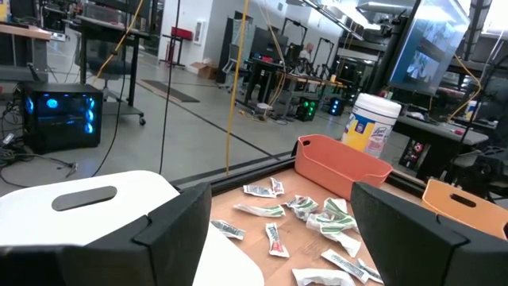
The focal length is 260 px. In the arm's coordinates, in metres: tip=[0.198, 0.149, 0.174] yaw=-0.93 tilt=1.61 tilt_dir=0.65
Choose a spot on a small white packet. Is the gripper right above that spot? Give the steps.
Small white packet: pixel (330, 255)
Where the gripper would land: below the image
Error right in the image ≈ 0.135 m
Error up in the image ≈ 0.189 m
Image right, in the arm's axes = (cos(yaw), sin(yaw)) = (cos(-0.93), sin(-0.93)) = (0.598, -0.802)
Image up, in the arm's axes = (-sin(yaw), cos(yaw)) = (0.802, 0.598)
Move = error right × image right + error up × image up = 0.135 × (0.598, -0.802) + 0.189 × (0.802, 0.598) = (0.232, 0.005) m
Target = tip + move = (0.198, 0.149) + (0.232, 0.005) = (0.430, 0.154) m
Length of the move = √(0.232² + 0.005²) = 0.232 m
Lined up (within 0.02 m)? 0.232 ≥ 0.02, so no
